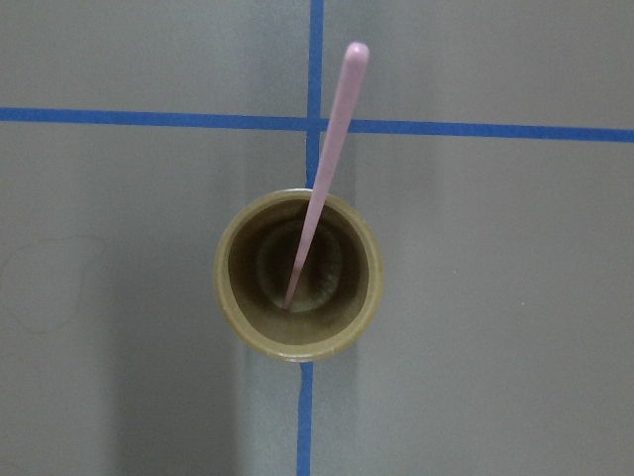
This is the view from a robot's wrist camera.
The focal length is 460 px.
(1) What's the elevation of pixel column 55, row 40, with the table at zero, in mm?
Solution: ~0 mm
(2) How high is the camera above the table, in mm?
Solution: ~347 mm
